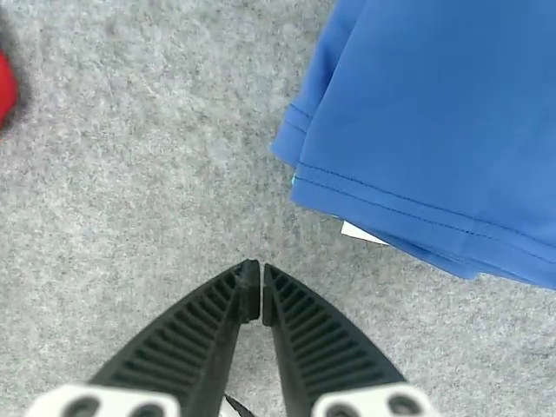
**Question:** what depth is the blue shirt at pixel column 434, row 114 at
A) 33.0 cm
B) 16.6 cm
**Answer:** B)

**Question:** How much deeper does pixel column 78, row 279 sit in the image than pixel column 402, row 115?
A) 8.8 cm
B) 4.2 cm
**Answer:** A)

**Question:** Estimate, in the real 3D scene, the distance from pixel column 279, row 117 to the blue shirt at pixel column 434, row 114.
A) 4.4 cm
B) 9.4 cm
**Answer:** B)

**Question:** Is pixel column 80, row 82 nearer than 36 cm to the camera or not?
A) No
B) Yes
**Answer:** B)

